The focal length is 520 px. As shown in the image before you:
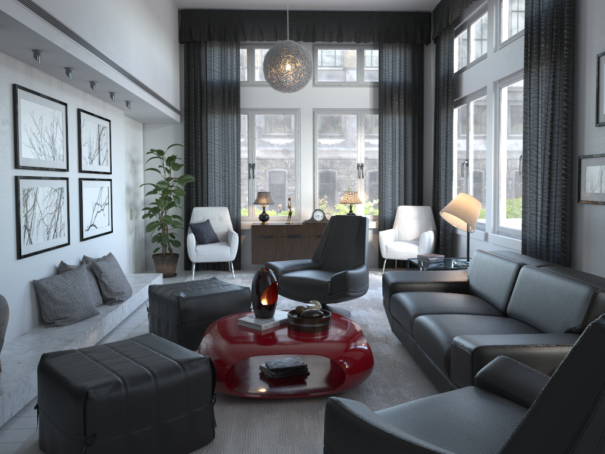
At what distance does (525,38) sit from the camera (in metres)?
4.17

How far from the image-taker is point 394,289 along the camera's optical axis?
3.70 m

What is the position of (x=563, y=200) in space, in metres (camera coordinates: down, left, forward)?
(-0.04, -1.85, 3.71)

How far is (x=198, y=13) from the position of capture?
6526 mm

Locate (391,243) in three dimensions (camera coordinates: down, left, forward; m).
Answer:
(0.45, -1.06, 6.23)

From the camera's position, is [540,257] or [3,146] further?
[540,257]

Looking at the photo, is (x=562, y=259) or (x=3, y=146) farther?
(x=562, y=259)

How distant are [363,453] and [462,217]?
10.0 ft

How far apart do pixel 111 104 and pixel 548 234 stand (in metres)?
4.09

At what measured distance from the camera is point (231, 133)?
6639 millimetres

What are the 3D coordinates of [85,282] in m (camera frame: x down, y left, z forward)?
(0.55, 1.57, 3.78)

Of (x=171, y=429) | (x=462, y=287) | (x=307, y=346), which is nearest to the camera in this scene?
(x=171, y=429)

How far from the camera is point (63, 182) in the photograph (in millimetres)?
3945

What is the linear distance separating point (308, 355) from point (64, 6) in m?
2.56

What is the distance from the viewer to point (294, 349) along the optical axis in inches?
102

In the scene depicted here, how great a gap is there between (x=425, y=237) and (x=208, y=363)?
4.24 metres

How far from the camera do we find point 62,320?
352 cm

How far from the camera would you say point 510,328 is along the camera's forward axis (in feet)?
8.77

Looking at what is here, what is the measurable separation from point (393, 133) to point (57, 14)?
14.9ft

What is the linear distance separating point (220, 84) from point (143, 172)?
4.90 ft

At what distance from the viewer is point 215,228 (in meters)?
6.51

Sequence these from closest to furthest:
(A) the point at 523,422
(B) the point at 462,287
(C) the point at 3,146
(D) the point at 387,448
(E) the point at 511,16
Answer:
(A) the point at 523,422 < (D) the point at 387,448 < (C) the point at 3,146 < (B) the point at 462,287 < (E) the point at 511,16

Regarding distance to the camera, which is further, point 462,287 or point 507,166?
point 507,166
